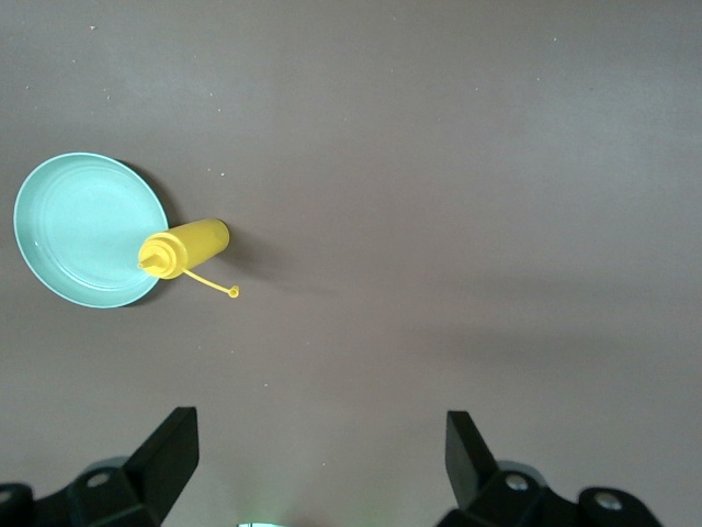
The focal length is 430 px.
The point at (534, 264) is how far from the camera (cm)?
54.7
How far do you reckon the point at (534, 264) is from the point at (538, 489) (cm)?
48.7
In this image, which is closer: the point at (667, 150) or the point at (538, 489)?
point at (538, 489)
Please report the distance between the lens and the point at (249, 195). In cm, please.
54.0
The point at (547, 289) to the point at (667, 150), how far (cm)?
21.7
the depth at the point at (295, 304) (cm)?
57.0
Is the point at (636, 93) more distant from the camera than 100 cm? True or false?
False
Give the depth of the point at (547, 289) relative to the camera. In cm, please.
55.3
